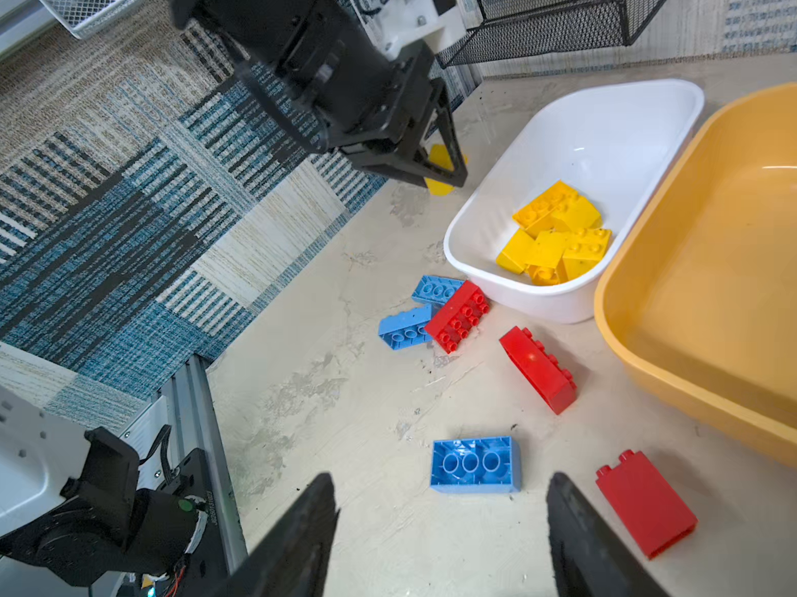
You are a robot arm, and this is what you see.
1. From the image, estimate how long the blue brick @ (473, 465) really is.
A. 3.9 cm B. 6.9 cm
B
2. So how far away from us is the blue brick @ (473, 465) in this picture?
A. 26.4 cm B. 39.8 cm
A
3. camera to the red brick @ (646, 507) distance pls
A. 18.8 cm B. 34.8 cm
A
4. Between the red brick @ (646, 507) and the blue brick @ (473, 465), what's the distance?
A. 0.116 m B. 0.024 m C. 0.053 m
A
